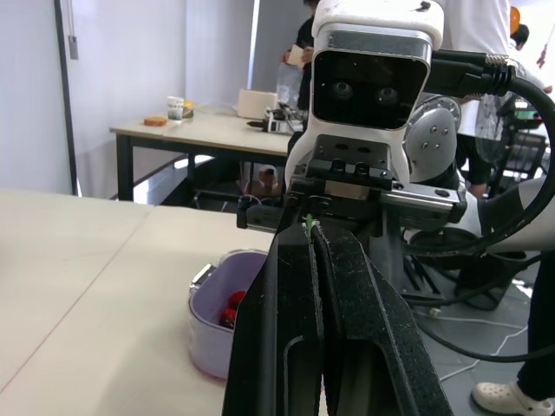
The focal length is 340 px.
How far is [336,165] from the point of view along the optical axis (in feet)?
0.469

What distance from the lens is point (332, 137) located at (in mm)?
154

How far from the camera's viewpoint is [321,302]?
2.49 inches

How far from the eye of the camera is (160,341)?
363 mm

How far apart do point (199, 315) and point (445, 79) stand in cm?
29.5

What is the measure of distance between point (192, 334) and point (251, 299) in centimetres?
28.5

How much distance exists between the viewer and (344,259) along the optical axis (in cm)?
7.1

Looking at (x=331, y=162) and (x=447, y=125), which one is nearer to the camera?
(x=331, y=162)

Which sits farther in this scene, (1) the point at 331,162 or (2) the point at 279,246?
(1) the point at 331,162

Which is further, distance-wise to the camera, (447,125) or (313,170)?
(447,125)

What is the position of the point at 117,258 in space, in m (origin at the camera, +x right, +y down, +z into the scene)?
(-0.239, 0.077, 0.502)

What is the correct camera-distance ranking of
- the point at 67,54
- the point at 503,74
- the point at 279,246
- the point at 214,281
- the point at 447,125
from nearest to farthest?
the point at 279,246
the point at 503,74
the point at 447,125
the point at 214,281
the point at 67,54

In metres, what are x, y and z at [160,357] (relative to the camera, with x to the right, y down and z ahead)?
(-0.120, 0.153, 0.344)

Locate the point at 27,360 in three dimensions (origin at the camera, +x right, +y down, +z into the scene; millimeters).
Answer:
(-243, 148, 325)

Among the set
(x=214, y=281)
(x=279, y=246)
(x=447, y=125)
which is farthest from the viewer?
(x=214, y=281)

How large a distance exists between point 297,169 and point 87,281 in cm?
40.8

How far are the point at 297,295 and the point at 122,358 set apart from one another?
346 millimetres

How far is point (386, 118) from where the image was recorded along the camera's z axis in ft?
0.464

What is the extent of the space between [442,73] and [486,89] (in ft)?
0.065

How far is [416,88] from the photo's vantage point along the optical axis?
12.3cm

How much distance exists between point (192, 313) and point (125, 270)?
0.216 metres

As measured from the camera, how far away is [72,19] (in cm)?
99.0

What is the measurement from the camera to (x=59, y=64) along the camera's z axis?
0.974 m
